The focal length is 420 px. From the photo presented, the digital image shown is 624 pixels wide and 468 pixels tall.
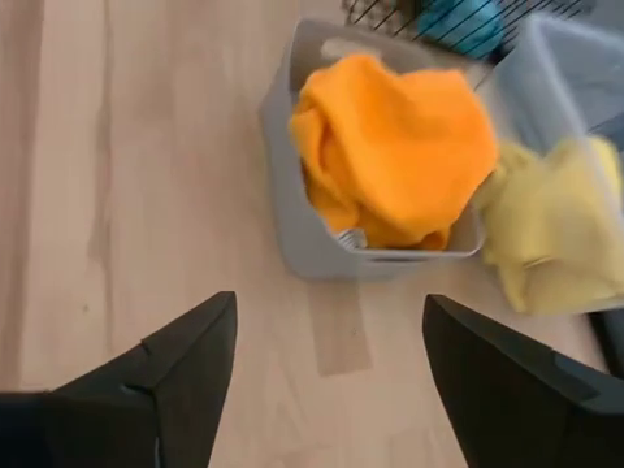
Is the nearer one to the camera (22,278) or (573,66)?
(22,278)

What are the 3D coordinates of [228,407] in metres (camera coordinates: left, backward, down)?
(0.052, -0.256, 0.107)

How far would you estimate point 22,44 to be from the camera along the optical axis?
29.4cm

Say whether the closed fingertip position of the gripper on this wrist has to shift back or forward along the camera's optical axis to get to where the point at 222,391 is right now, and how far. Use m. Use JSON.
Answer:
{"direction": "back", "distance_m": 0.019}

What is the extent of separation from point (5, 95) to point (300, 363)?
0.272 m

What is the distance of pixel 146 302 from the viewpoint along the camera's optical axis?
0.262 meters

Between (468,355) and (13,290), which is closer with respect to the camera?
(468,355)

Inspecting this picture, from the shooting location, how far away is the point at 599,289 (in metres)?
0.349

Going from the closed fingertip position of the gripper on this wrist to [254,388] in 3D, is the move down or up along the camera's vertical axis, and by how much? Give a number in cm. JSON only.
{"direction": "down", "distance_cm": 8.1}

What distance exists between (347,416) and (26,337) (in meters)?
0.205

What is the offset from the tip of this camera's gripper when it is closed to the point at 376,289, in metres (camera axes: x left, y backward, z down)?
(-0.047, -0.242, 0.027)

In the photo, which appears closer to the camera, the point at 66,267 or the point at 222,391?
the point at 222,391

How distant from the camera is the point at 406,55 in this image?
36.5 cm

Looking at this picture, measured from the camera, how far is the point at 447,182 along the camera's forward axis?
28.1 centimetres

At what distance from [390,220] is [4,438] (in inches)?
10.29

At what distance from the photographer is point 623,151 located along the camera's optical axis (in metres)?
0.443

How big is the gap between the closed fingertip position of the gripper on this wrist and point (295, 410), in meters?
0.192

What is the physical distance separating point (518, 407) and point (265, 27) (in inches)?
16.56

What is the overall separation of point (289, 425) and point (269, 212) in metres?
0.156

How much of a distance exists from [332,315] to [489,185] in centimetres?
20.4

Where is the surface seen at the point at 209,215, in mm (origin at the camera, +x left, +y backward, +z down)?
(76, -310, -14)

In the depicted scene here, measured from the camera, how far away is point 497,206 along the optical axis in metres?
0.387

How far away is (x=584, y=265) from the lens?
1.170 feet

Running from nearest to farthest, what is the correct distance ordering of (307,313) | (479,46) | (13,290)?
(13,290), (307,313), (479,46)

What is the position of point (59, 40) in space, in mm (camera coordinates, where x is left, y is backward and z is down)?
(191, -308, -146)

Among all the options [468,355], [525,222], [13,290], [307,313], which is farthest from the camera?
[525,222]

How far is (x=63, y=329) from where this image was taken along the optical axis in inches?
9.21
